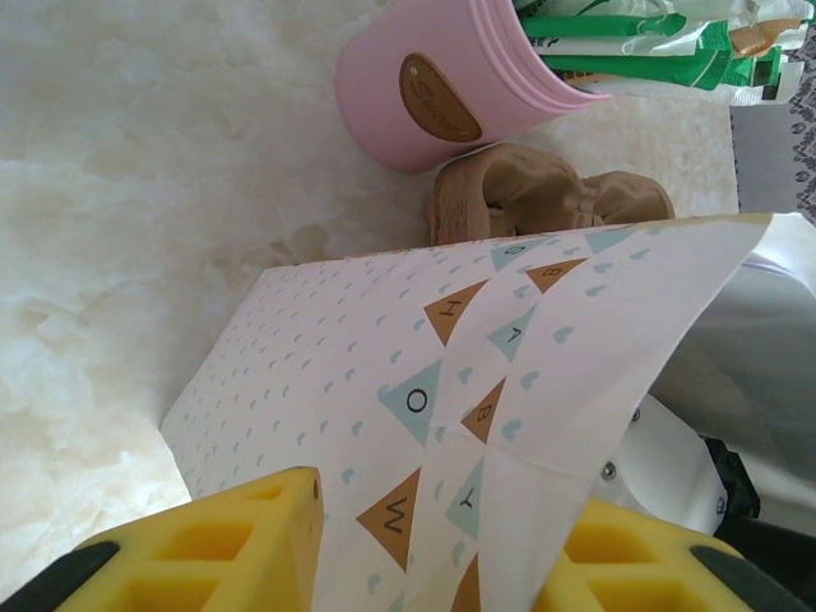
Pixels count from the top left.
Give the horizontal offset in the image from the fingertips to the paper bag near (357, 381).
1.2 centimeters to the left
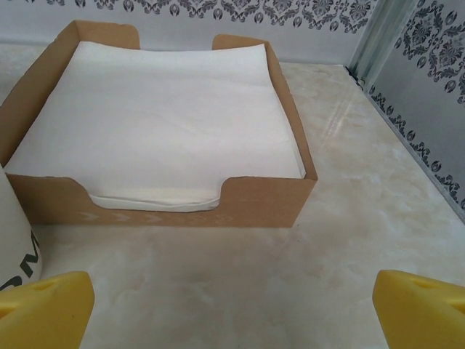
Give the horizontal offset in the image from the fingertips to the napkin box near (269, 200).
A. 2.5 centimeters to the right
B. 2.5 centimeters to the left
A. 2.5 centimeters to the right
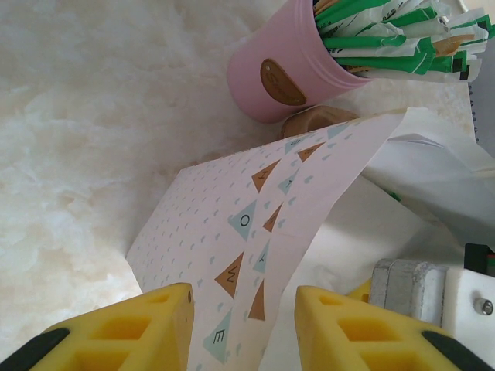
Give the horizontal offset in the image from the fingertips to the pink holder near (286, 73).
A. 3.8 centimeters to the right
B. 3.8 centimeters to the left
A. 3.8 centimeters to the right
